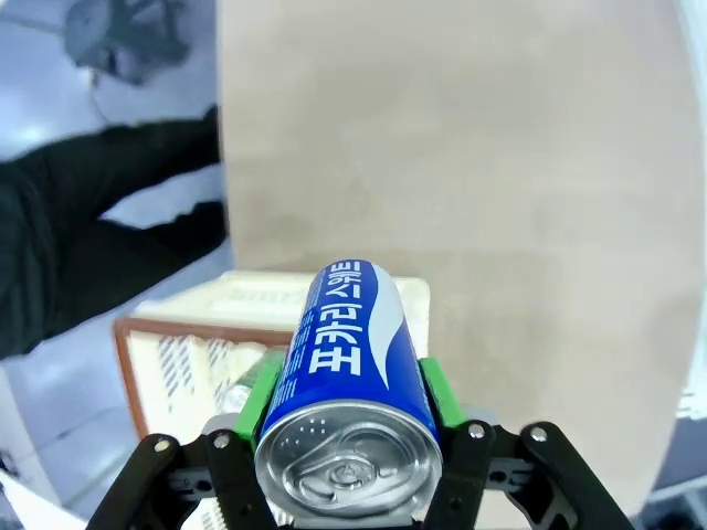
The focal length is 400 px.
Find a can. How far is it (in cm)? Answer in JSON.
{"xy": [347, 449], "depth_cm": 9.9}
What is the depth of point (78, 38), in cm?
98.6
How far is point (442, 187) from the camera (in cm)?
41.3
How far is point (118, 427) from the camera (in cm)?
177.0
